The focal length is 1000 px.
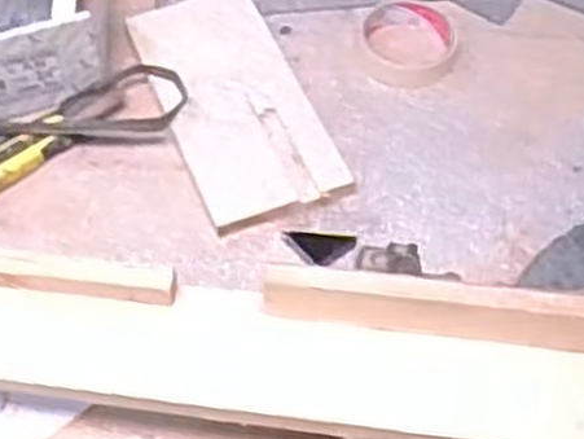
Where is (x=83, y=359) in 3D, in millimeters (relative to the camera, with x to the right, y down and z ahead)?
(-143, 96, 681)

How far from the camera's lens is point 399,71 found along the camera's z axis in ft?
2.873

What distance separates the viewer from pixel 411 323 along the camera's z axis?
0.617 m

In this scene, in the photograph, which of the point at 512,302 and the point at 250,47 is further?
the point at 250,47

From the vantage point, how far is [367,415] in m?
0.639

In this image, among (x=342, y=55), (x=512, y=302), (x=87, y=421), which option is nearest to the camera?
(x=512, y=302)

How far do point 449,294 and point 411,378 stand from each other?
0.061 meters

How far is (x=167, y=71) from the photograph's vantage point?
2.795ft

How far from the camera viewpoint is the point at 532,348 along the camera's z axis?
2.000 feet

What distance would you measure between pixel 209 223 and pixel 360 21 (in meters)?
0.252

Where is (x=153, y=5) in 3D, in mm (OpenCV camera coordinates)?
(-129, -200, 926)

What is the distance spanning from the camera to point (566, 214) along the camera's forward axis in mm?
797

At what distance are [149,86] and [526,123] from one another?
31.9cm

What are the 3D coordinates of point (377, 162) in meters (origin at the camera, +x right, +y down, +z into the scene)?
(0.070, -0.047, 0.826)

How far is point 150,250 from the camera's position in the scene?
777mm

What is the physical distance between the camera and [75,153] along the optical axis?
0.827 m

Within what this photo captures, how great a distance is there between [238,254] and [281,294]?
6.53 inches

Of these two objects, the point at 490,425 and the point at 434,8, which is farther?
the point at 434,8

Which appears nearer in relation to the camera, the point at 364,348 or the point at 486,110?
the point at 364,348

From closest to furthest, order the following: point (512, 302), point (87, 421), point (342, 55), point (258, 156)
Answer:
1. point (512, 302)
2. point (87, 421)
3. point (258, 156)
4. point (342, 55)

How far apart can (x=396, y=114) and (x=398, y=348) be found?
287 millimetres

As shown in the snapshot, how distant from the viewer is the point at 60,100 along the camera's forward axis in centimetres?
85.1

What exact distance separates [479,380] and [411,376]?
4.1 cm
